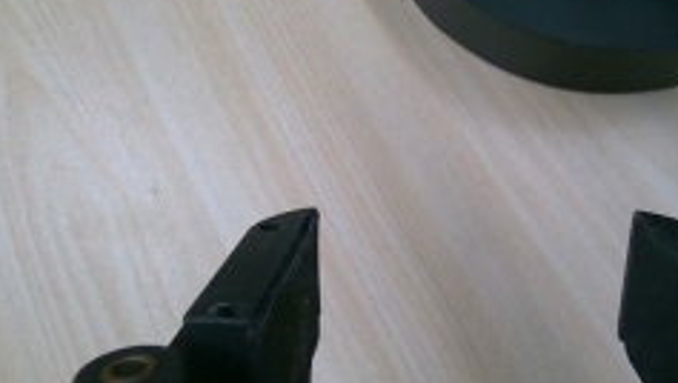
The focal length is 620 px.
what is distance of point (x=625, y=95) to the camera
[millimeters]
About 182 millimeters.

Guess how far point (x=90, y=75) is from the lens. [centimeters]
About 21.4 centimeters.

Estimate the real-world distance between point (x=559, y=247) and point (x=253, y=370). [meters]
About 0.128 meters.

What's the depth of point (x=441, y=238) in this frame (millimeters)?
About 182 millimeters.

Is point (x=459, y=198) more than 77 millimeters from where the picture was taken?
Yes.

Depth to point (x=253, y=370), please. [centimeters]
About 7.1 centimeters.

